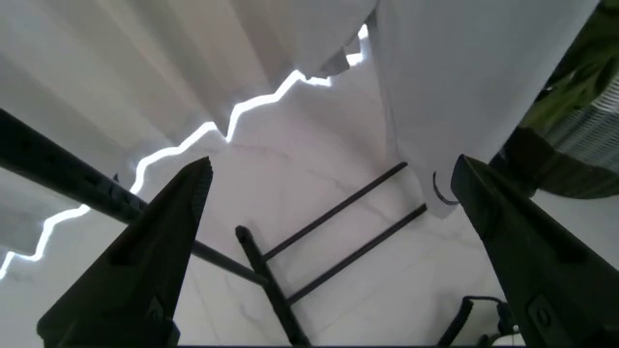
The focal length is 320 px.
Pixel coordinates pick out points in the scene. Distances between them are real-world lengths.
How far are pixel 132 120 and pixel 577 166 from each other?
1.19m

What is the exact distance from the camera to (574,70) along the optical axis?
0.46 m

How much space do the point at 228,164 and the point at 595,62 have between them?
36.44 inches

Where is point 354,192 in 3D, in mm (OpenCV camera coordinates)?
(152, 49, 923)

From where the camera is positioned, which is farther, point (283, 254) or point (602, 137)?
point (283, 254)

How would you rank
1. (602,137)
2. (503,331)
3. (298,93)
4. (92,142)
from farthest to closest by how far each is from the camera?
(298,93), (92,142), (503,331), (602,137)

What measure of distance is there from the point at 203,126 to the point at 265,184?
12.92 inches

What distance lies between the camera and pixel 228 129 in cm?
112.3

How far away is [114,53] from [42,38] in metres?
0.15

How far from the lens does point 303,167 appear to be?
1.00 meters

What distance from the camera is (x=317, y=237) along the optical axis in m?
0.89

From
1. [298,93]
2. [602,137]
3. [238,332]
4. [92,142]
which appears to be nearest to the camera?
[602,137]

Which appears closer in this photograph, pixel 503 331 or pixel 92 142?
pixel 503 331

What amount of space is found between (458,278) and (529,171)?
32.5cm

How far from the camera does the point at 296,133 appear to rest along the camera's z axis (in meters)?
1.06

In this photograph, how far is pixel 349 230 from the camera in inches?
34.41

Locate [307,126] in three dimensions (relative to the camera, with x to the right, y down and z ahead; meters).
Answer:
(0.015, -0.171, 1.069)

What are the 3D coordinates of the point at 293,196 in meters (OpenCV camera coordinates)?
(-0.028, 0.063, 0.960)

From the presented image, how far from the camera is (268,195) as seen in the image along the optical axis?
38.56 inches

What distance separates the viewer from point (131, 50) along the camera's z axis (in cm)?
83.9

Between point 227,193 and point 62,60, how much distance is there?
553 millimetres

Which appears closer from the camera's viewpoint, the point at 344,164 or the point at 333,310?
the point at 333,310

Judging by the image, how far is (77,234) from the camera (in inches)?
41.23
